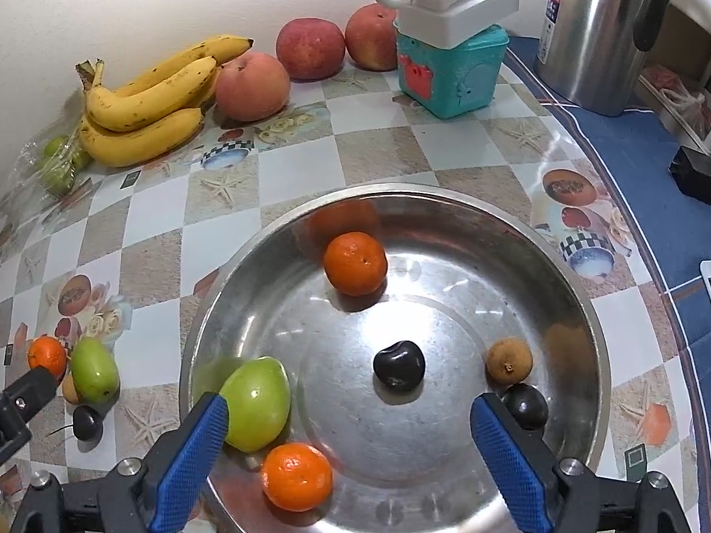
To carry something from the dark cherry at (399, 364) over to the green mango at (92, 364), which direction in the camera image does the arm travel, left or right?
left
If the image were flipped vertically, which would be further left, the green mango or the dark cherry at (399, 364)?
the green mango
If I push the small brown fruit at (508, 362) from its right side, will it move away from the centre or toward the centre of the photo?
toward the centre
In an upside-down mirrored copy of this picture, flipped only top to bottom, which half holds the small brown fruit at (508, 362): right or left?
right
After applying np.flipud to the image, which would appear higher, the green mango or the steel kettle?
the green mango
